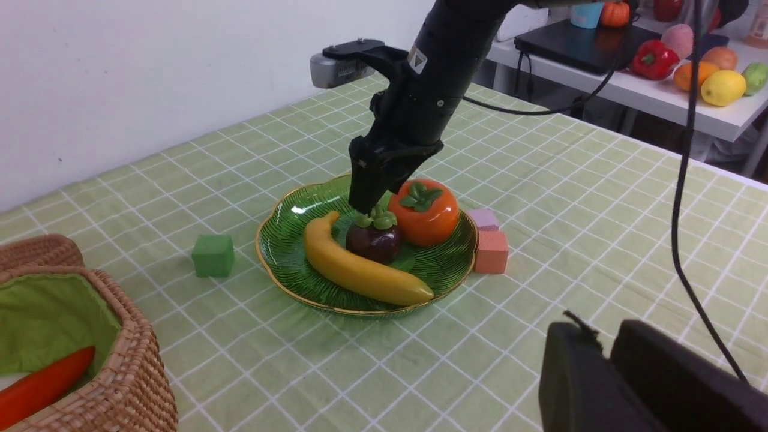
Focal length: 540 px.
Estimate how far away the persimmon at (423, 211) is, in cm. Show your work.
Actual size ≈ 7.1 cm
Opposite edges: (399, 226), (453, 195)
Size in pixels = sqrt((453 - 399)^2 + (226 - 195)^2) = 62 px
Depth = focal length * actual size / size in pixels = 540 * 7.1 / 62 = 61.8 cm
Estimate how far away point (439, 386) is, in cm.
48.5
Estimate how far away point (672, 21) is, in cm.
127.9
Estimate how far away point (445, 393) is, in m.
0.479
